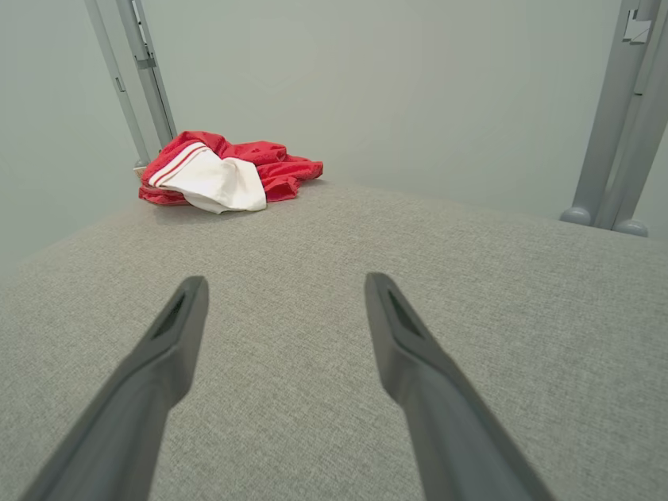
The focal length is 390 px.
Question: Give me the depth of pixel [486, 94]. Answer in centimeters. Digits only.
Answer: 63.6

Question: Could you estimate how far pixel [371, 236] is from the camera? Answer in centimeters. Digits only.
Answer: 35.8

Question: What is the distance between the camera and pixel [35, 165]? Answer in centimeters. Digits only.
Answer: 81.4

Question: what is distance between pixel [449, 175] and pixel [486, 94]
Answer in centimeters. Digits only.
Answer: 14.4

